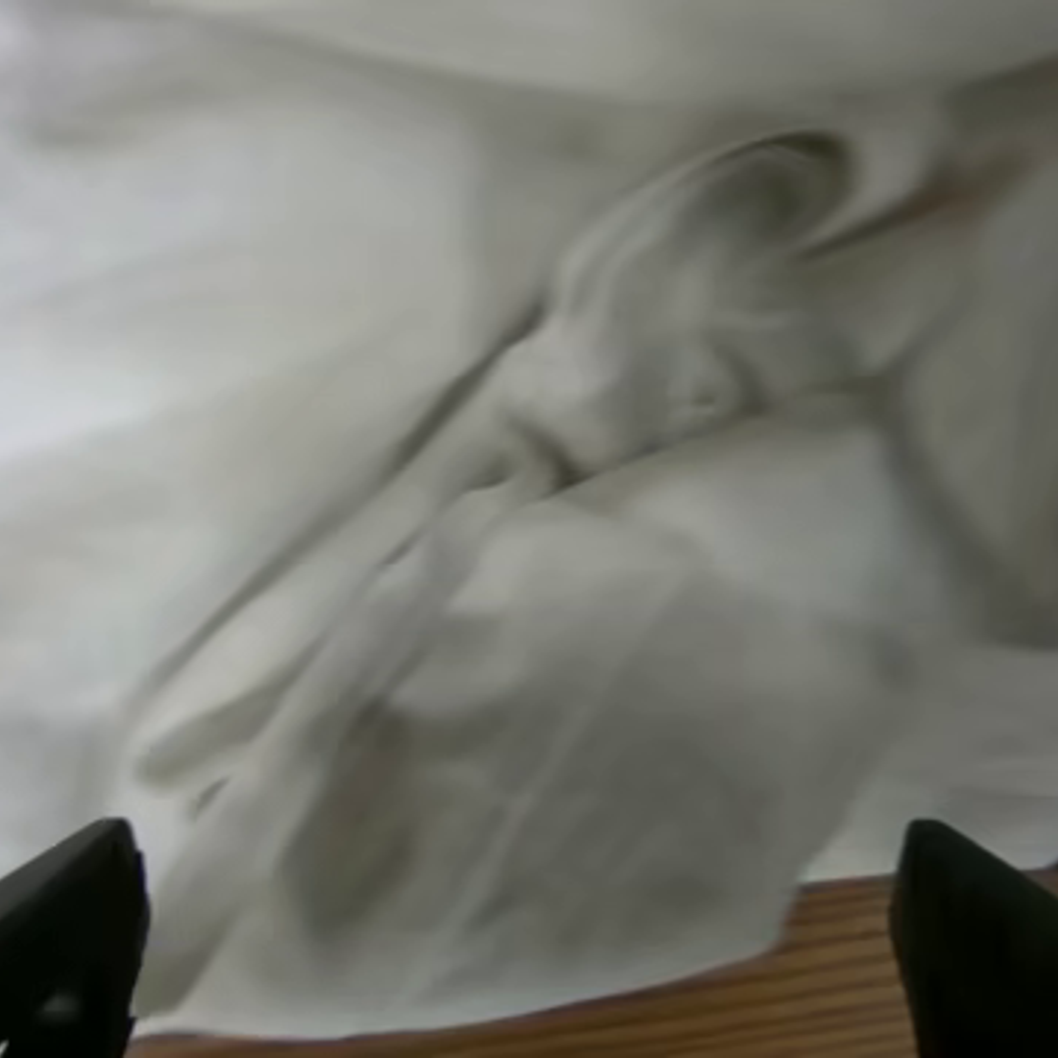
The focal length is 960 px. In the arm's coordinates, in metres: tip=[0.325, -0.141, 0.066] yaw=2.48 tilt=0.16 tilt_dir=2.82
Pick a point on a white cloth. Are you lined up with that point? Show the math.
White cloth: pixel (515, 456)
Going straight down, the gripper lands at: (458, 552)
Error right in the image ≈ 0.010 m
Error up in the image ≈ 0.017 m
Image right, in the arm's axes = (cos(yaw), sin(yaw)) = (cos(2.48), sin(2.48)) = (-0.789, 0.614)
Image up, in the arm's axes = (-sin(yaw), cos(yaw)) = (-0.614, -0.789)
Move = error right * image right + error up * image up = 0.010 * (-0.789, 0.614) + 0.017 * (-0.614, -0.789) = (-0.018, -0.007) m
Goal = tip + move = (0.325, -0.141) + (-0.018, -0.007) = (0.307, -0.148) m
Distance to move = sqrt((-0.018)^2 + (-0.007)^2) = 0.019 m
Lined up (within 0.02 m)? 0.019 < 0.02, so yes
